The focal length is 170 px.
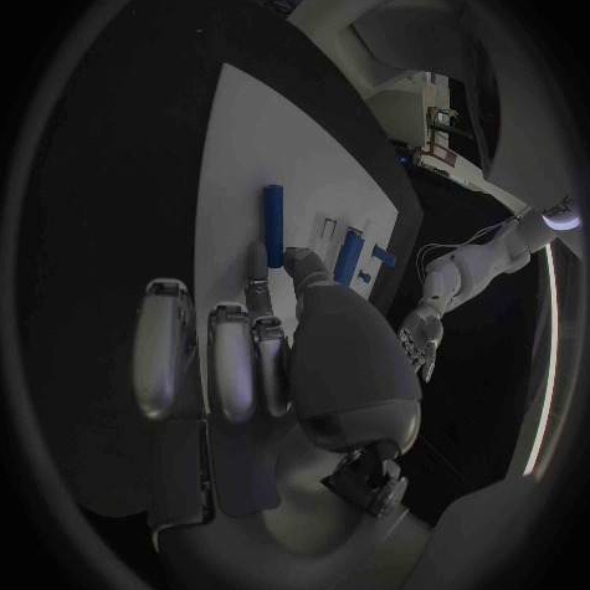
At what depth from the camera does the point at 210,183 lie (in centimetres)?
9.1

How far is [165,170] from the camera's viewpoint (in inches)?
2.83

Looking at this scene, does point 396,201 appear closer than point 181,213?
No

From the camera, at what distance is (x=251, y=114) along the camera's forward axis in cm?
8.7

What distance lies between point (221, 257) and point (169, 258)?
0.127 ft

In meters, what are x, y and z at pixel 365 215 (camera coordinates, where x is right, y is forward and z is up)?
(0.108, 0.230, 0.097)

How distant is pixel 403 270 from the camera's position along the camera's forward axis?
617 mm

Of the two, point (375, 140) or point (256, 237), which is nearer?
point (256, 237)

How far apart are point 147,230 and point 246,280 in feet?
0.276

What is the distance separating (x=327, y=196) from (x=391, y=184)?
0.198m

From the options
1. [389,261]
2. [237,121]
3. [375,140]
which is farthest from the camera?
[389,261]

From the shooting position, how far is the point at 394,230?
14.06 inches

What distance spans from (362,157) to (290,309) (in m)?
0.183

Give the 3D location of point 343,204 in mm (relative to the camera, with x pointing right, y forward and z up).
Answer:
(59, 187, 88)

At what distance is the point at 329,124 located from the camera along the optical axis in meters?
0.130

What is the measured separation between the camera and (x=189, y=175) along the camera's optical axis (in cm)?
8.3

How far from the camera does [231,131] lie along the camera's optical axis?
0.085m

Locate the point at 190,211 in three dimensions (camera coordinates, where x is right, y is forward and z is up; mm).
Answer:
(-69, 92, 44)

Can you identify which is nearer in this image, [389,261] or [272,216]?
[272,216]

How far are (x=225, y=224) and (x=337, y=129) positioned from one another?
0.137 meters

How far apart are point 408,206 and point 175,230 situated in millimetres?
515

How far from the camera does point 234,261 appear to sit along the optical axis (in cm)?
12.6

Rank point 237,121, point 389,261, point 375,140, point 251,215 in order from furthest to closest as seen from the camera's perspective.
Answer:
point 389,261
point 375,140
point 251,215
point 237,121
